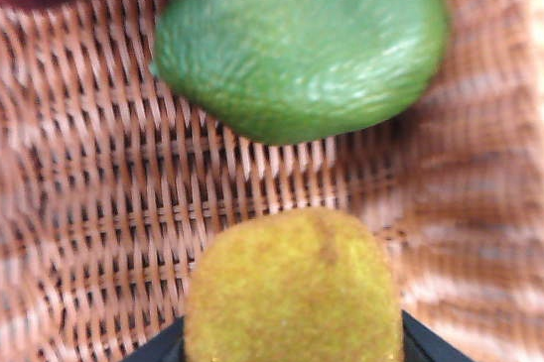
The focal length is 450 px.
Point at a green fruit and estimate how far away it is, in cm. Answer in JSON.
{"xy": [299, 52], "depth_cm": 12.0}
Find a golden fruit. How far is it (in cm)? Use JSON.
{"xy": [293, 333], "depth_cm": 9.3}
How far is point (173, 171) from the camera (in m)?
0.168
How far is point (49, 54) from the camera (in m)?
0.164
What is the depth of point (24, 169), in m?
0.164
